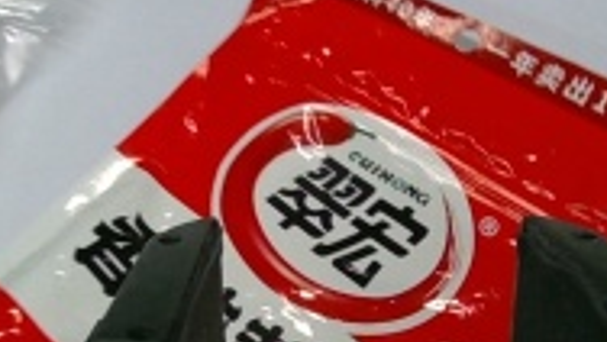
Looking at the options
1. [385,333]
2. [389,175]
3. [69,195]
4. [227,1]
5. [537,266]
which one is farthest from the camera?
[227,1]

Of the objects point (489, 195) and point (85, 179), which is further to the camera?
point (85, 179)

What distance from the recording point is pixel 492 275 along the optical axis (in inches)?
7.40

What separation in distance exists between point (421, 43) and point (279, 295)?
9.1 cm

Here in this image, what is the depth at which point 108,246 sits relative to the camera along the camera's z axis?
21.4cm

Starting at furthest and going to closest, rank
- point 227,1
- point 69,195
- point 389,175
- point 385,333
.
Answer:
point 227,1 → point 69,195 → point 389,175 → point 385,333

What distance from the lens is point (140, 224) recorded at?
8.70 inches

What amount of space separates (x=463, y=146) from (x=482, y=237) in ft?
0.095

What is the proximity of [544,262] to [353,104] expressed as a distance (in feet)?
0.458

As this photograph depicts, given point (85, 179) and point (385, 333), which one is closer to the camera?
point (385, 333)

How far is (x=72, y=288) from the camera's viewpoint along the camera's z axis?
203mm

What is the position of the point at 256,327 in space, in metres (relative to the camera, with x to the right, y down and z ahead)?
(-0.013, 0.045, 0.197)

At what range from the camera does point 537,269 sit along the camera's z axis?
3.62 inches

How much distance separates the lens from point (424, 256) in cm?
19.6

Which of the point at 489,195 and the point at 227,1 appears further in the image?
the point at 227,1

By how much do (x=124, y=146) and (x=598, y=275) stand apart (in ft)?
0.614

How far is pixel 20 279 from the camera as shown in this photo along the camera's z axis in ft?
0.679

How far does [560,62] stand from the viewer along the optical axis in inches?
8.01

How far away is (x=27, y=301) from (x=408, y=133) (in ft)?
0.400

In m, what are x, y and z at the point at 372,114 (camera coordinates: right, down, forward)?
(0.022, -0.017, 0.221)

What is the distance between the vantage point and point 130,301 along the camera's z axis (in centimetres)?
7.8

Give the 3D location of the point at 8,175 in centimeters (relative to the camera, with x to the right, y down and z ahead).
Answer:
(-10.3, 0.2, 24.5)

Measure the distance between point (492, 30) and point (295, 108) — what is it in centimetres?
6.6
